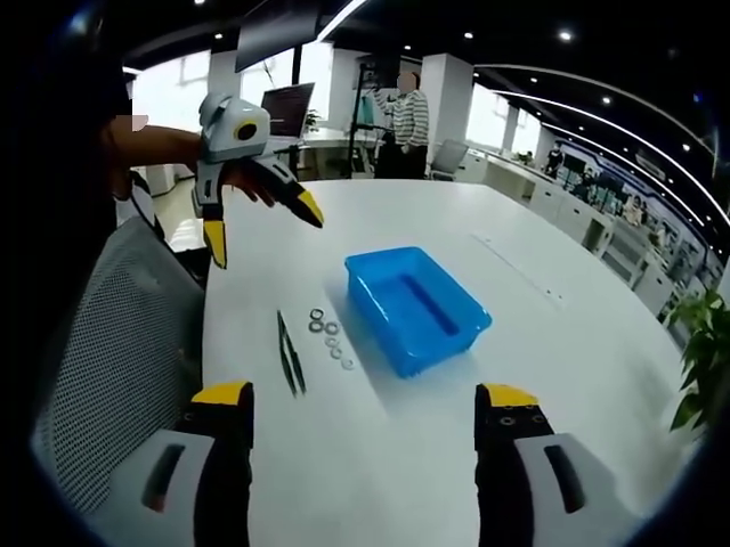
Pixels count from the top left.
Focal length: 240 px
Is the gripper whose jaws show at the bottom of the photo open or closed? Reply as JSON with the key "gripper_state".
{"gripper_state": "open"}
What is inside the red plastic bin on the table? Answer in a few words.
The bin is blue, and it's empty.
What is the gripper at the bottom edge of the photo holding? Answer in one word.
Nothing
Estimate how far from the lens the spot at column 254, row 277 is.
Looks like 13.5 inches.
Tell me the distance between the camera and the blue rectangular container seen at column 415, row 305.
Maybe 13.0 inches.
